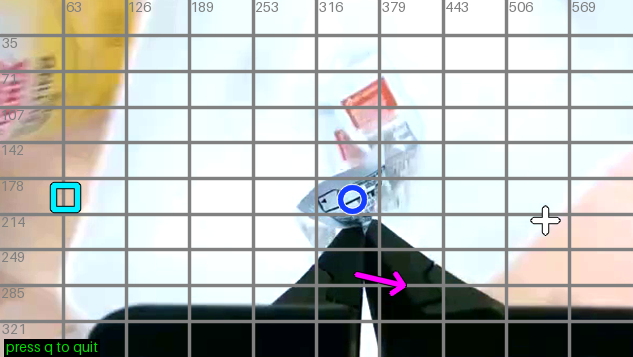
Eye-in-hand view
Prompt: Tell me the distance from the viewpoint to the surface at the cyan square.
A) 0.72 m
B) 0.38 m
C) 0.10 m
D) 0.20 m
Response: D

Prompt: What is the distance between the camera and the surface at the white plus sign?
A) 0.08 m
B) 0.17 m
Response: B

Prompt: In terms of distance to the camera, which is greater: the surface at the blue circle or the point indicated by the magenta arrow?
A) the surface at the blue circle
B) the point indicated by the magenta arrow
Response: A

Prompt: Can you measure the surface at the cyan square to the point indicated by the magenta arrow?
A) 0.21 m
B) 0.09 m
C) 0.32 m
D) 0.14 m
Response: A

